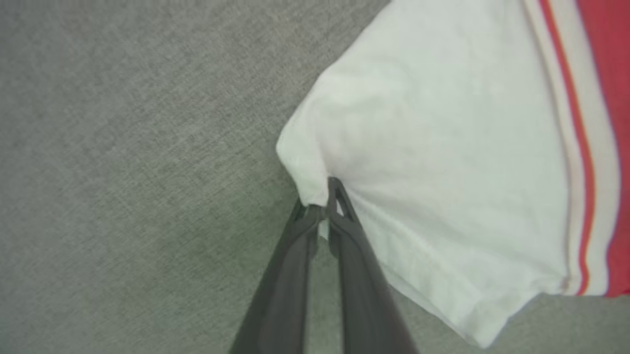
Input: Can you measure the spot at pixel (x=420, y=284) to the spot at pixel (x=62, y=129)? Report lengths in cm. A rough figure will do.
Output: 16 centimeters.
Input: What's the z-distance of the spot at pixel (x=400, y=32) from the camera? Report lengths in cm. A rough figure will do.
Output: 8 centimeters.
Input: Measure how far the spot at pixel (x=167, y=179) and the spot at pixel (x=400, y=32) are from each other. Report lengths in cm. A rough figure will do.
Output: 10 centimeters.
Input: Could you estimate how far the spot at pixel (x=437, y=210) is from the camera? Report lengths in cm. A rough figure will do.
Output: 9 centimeters.
Input: Distance, the spot at pixel (x=84, y=188) to the spot at pixel (x=437, y=210)? Report lengths in cm. A rough figure will do.
Output: 14 centimeters.
Input: Quick one: depth of the spot at pixel (x=84, y=188)? Report lengths in cm. A rough figure will do.
Output: 9 centimeters.
Input: I'd like the distance from the camera to the spot at pixel (x=420, y=284). Report lengths in cm. A rough figure will do.
Output: 10 centimeters.
